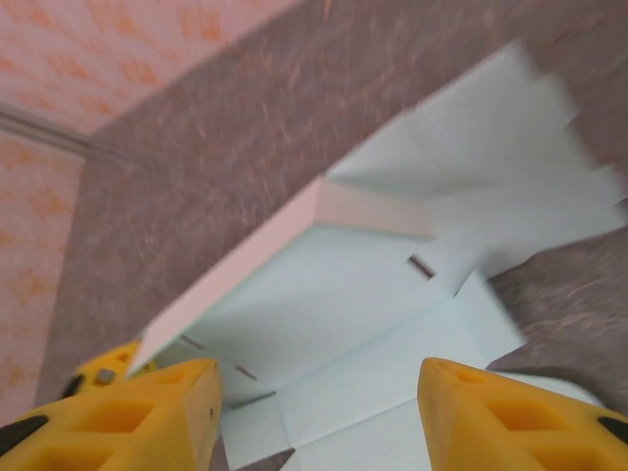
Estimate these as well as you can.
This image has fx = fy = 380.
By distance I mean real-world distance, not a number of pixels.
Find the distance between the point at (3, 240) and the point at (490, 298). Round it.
I'd say 28 in.
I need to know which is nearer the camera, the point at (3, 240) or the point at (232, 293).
That's the point at (232, 293).
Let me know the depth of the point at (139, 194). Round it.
Somewhere near 19 in.
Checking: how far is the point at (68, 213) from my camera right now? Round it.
I'd estimate 27 in.
